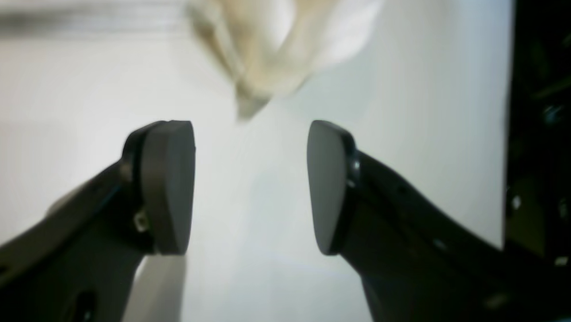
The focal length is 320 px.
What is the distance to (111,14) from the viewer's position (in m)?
0.162

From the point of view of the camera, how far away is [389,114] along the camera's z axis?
1.054 ft

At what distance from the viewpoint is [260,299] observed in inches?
7.90

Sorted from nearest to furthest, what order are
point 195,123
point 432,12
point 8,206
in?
point 8,206 → point 195,123 → point 432,12

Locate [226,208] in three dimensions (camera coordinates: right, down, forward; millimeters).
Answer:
(-36, 29, 193)

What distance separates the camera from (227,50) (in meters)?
0.208

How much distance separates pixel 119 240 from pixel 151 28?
143mm

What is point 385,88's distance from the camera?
1.051 ft

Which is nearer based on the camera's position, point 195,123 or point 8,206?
point 8,206

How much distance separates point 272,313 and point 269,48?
7.25 inches

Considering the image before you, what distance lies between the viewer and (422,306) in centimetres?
6.0

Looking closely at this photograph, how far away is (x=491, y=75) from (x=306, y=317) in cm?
49.1

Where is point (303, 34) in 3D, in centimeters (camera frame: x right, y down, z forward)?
(1.4, -10.2, 25.6)

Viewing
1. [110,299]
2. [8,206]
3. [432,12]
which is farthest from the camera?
[432,12]

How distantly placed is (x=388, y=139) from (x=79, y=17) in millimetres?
266

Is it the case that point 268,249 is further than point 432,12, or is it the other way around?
point 432,12

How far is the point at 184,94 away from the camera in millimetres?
184

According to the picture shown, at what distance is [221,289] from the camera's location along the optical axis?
18.5 cm

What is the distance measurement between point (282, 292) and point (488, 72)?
1.599 feet

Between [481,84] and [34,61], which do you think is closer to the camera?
[34,61]

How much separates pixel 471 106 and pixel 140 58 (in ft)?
1.446

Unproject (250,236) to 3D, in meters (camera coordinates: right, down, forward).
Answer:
(-0.023, 0.048, 0.202)

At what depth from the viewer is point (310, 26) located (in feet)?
0.857
